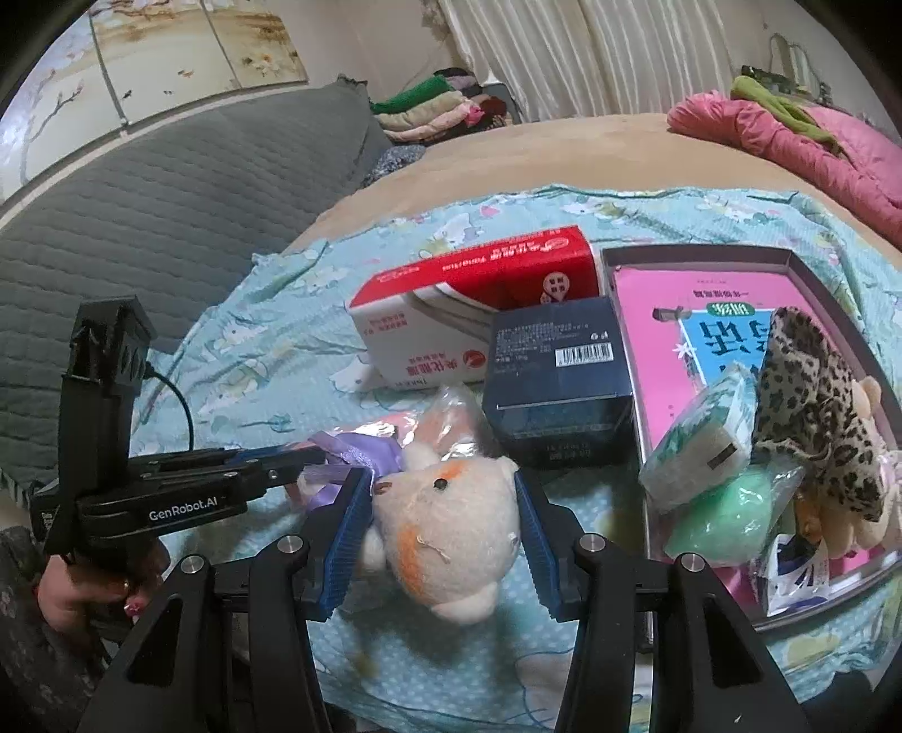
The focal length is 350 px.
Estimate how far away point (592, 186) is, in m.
0.485
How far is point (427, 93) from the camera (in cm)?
136.1
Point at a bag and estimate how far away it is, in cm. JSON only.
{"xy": [727, 518], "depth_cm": 10.1}
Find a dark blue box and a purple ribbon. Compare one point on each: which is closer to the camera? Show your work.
Dark blue box: at (557, 388), depth ≈ 15.9 cm
Purple ribbon: at (374, 455), depth ≈ 13.1 cm
Depths: 13.1 < 15.9
Closer: purple ribbon
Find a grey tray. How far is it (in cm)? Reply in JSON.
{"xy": [699, 254], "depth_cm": 24.8}
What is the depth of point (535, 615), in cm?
13.8
